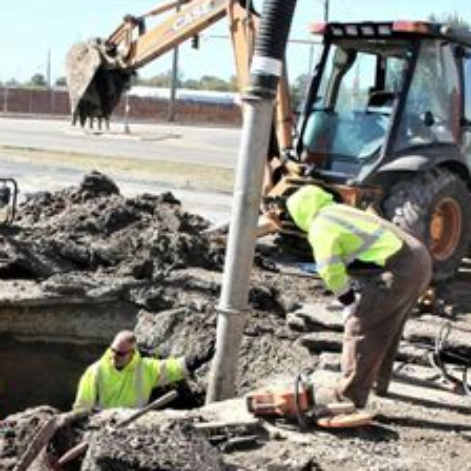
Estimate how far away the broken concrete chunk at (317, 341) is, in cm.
836.7
